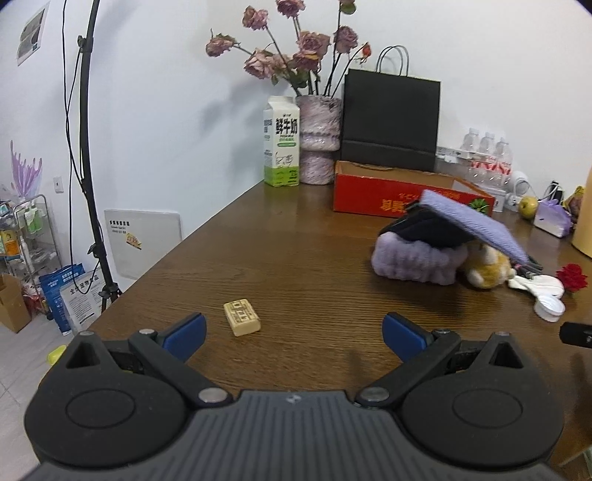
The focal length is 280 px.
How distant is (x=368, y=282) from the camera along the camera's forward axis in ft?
0.932

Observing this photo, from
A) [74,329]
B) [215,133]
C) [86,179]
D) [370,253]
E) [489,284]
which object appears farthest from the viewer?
[74,329]

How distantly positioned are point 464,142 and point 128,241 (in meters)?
1.325

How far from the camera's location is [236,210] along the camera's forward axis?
0.500m

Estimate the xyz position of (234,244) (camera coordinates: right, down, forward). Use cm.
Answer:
(-8.0, -0.3, 36.4)

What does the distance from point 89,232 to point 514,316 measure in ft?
4.966

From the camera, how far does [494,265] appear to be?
24.1cm

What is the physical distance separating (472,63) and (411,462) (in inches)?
38.66

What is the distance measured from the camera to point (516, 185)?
644 millimetres

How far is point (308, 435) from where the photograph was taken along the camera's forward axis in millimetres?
46

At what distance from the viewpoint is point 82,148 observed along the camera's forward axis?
51.1cm

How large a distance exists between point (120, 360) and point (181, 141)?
0.928 m

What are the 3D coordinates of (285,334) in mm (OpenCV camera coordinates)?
(-7, 69, 210)

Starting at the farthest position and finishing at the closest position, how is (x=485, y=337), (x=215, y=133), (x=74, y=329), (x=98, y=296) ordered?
(x=98, y=296) > (x=74, y=329) > (x=215, y=133) > (x=485, y=337)

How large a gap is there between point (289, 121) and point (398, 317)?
0.613 metres

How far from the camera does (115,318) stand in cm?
20.7

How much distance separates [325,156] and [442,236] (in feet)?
1.669

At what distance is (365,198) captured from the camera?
1.583ft

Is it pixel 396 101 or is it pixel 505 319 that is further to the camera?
pixel 396 101

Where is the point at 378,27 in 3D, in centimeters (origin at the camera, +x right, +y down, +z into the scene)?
(25.2, -65.8, 60.5)

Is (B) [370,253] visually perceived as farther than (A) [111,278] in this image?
No

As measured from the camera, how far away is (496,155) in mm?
667
